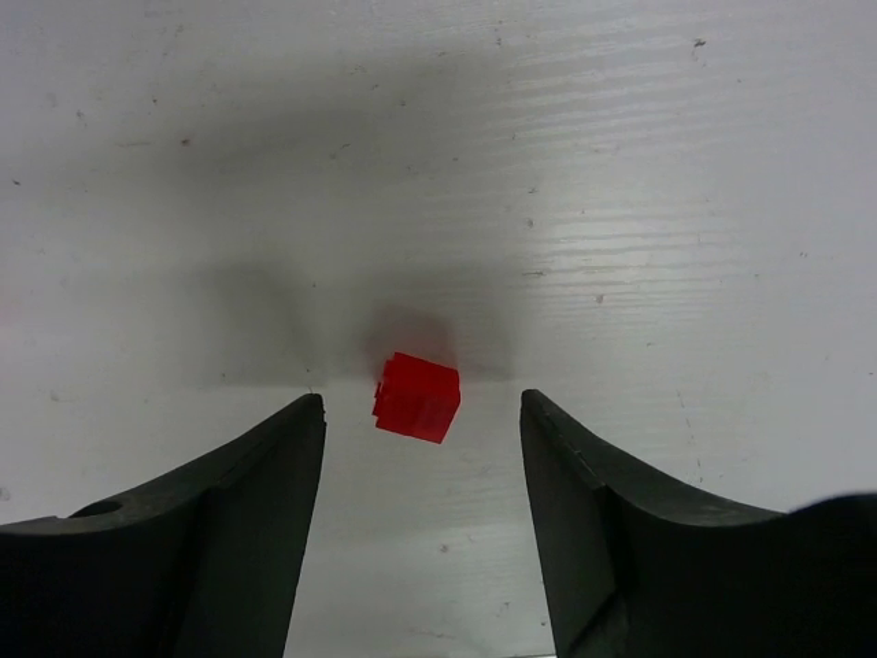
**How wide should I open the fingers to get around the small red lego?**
2.2 centimeters

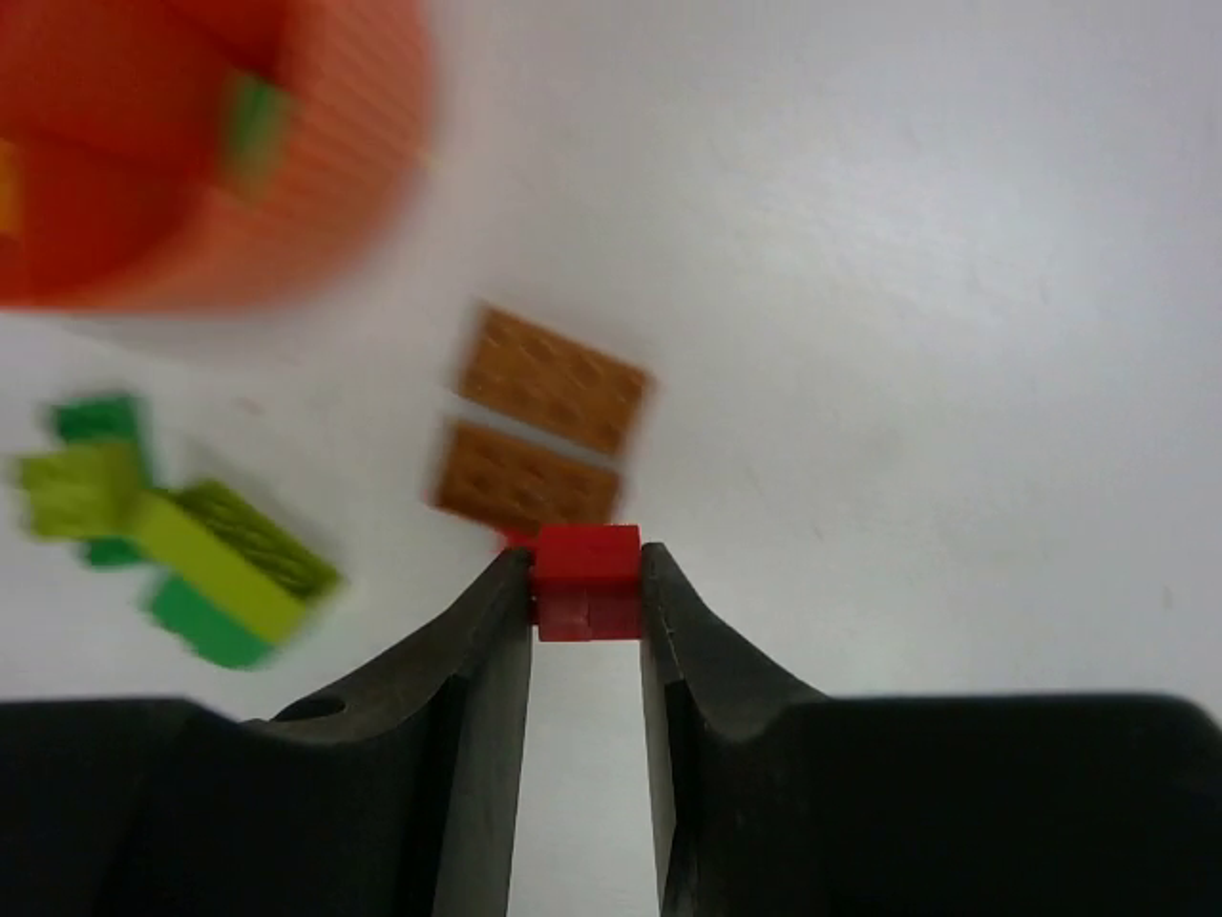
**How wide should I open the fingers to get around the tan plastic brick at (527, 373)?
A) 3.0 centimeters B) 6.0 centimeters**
A

